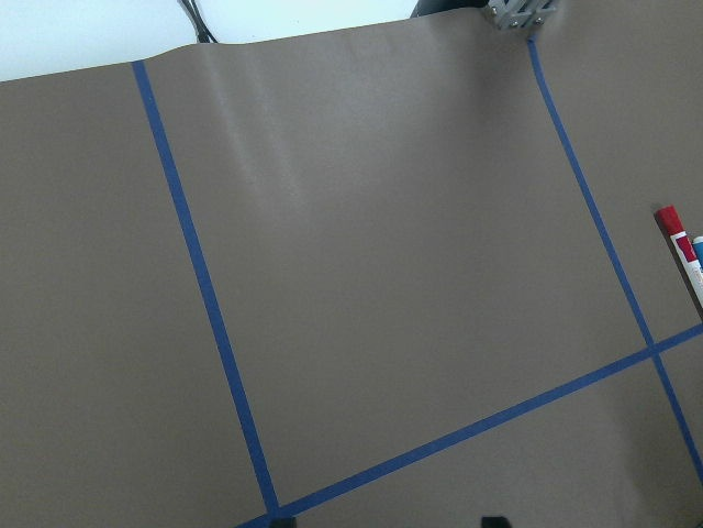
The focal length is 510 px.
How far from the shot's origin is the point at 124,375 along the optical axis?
1.293 ft

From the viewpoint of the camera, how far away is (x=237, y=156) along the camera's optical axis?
0.453 meters

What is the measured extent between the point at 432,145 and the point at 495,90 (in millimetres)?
103

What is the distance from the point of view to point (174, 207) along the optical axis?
43.0 cm

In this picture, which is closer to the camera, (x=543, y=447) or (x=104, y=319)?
(x=104, y=319)

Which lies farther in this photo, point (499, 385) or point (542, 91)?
point (542, 91)

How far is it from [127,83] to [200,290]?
19.4cm

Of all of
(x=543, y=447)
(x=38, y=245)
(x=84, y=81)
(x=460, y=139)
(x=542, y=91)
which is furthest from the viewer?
(x=542, y=91)

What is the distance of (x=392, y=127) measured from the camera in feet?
1.633

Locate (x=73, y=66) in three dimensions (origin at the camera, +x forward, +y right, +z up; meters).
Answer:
(0.495, -0.272, 0.195)

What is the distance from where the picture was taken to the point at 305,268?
44.7cm

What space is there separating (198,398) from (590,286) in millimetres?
389

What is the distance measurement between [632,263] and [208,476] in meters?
0.460

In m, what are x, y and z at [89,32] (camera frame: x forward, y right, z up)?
(0.510, -0.263, 0.235)

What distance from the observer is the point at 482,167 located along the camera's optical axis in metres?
0.514

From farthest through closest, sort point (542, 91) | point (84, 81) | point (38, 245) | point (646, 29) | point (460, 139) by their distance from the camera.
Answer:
point (646, 29) → point (542, 91) → point (460, 139) → point (84, 81) → point (38, 245)

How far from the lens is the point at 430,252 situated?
1.574 ft

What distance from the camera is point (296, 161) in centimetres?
46.6

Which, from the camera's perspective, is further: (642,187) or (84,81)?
(642,187)

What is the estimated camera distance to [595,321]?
509mm

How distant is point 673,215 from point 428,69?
306 mm

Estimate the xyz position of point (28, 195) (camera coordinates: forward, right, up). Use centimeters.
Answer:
(40.4, -25.7, 5.6)

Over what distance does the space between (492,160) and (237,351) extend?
0.313 m
